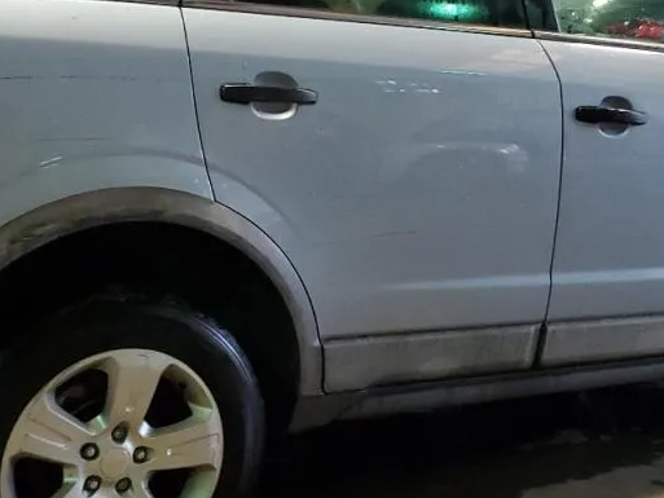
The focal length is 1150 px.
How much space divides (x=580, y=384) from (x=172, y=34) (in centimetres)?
142

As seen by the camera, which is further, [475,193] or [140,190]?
[475,193]

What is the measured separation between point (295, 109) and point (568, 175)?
2.42 ft

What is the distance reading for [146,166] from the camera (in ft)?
7.07

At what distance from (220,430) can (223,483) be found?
0.39 ft

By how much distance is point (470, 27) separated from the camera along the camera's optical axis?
8.48 feet

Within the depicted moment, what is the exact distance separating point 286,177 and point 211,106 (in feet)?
0.72

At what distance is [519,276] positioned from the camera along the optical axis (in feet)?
8.84

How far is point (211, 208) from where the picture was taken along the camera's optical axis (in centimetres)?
223

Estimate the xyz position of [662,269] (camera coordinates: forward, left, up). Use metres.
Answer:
(2.91, -0.83, -0.05)

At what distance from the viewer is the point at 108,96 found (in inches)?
83.2

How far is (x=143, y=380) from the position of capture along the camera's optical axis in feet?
7.32

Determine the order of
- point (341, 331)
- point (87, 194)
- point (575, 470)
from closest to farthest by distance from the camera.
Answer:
point (87, 194)
point (341, 331)
point (575, 470)

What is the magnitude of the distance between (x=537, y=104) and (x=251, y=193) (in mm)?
745

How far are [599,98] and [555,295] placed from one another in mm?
478

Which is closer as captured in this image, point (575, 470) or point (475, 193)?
point (475, 193)

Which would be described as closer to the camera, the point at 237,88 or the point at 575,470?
the point at 237,88

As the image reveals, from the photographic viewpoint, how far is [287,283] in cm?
236

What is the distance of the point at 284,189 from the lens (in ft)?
7.62

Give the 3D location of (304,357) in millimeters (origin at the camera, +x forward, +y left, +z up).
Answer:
(2450, 59, -229)

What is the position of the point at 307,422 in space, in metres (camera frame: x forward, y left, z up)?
(2.54, 0.06, -0.38)

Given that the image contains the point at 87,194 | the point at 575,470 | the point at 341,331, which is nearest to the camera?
the point at 87,194

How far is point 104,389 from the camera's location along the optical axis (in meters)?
2.27
